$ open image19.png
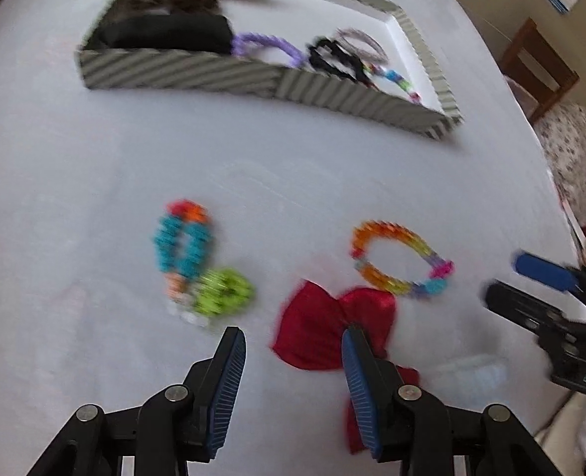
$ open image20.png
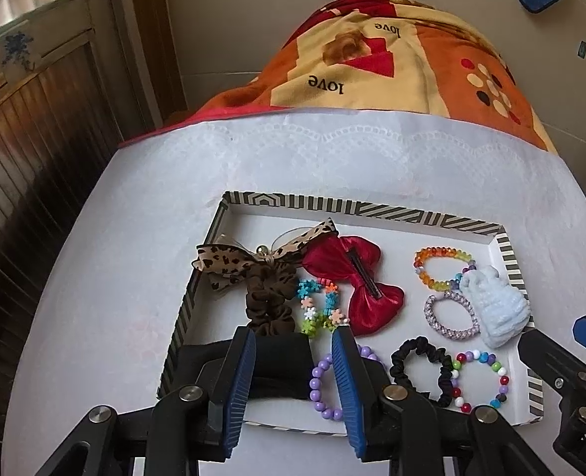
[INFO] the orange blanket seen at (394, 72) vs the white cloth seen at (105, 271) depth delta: 105 mm
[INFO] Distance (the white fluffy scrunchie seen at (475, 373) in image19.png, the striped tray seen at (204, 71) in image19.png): 274 mm
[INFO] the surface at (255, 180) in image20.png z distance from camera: 356 mm
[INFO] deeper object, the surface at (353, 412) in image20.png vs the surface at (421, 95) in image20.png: the surface at (421, 95) in image20.png
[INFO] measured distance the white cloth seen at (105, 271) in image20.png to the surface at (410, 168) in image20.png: 380 mm
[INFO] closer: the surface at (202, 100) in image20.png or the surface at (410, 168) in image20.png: the surface at (410, 168) in image20.png
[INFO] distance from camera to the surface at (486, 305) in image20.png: 241 mm
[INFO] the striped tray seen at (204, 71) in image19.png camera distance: 182 mm
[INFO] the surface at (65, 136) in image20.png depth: 395 mm
